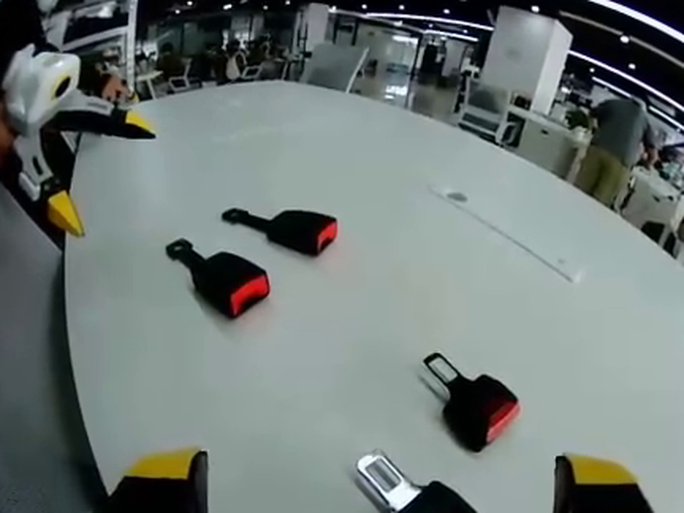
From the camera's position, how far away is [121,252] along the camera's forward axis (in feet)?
1.194

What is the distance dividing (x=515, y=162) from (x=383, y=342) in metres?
0.875

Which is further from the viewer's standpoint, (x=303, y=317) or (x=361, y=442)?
(x=303, y=317)

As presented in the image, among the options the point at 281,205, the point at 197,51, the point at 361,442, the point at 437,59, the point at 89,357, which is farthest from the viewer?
the point at 437,59

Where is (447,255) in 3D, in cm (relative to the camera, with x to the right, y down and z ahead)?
(13.4, -0.3, 41.5)

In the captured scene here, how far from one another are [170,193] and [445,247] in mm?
435

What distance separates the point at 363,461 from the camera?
0.643 ft

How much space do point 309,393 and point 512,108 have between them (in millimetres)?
3380

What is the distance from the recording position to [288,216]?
0.401 metres

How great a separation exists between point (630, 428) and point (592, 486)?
293 millimetres

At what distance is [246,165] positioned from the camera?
60.2 cm

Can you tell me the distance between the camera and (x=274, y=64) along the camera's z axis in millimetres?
4831

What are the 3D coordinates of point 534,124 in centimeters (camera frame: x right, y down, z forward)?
(180.5, -136.6, 269.6)

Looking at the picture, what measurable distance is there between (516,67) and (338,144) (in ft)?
15.135

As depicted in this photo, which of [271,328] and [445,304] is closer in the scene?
[271,328]

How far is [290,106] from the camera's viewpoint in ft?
3.653

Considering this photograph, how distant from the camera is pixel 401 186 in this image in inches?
23.00

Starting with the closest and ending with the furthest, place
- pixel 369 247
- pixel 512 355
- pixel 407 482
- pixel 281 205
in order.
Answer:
pixel 407 482, pixel 512 355, pixel 369 247, pixel 281 205

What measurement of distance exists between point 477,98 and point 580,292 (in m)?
3.147

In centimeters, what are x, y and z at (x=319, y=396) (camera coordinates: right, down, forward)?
(-1.9, 10.6, 23.9)

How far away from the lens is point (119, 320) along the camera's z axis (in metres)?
0.277

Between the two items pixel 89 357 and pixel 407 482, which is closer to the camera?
pixel 407 482

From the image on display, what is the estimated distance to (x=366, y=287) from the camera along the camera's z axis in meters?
0.348
